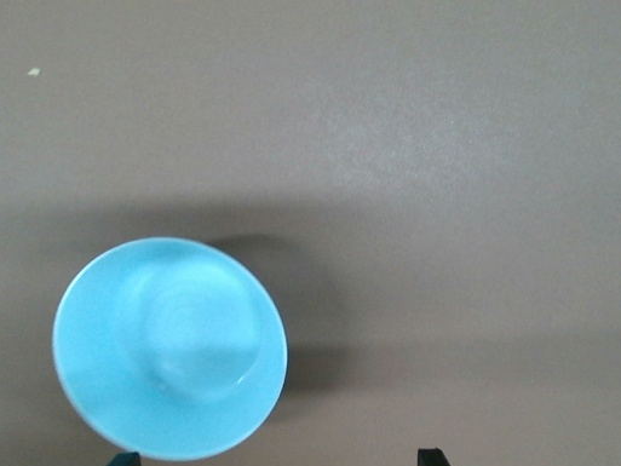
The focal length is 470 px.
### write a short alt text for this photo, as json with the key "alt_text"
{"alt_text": "a light blue bowl seen from above on a plain grey-brown surface"}

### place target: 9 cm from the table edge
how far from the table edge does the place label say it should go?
9 cm

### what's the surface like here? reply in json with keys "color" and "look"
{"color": "grey-brown", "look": "plain and smooth, with some soft shadows"}

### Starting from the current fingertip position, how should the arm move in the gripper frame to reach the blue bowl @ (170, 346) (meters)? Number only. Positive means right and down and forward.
-0.075, -0.012, +0.128

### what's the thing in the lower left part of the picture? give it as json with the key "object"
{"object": "bowl"}

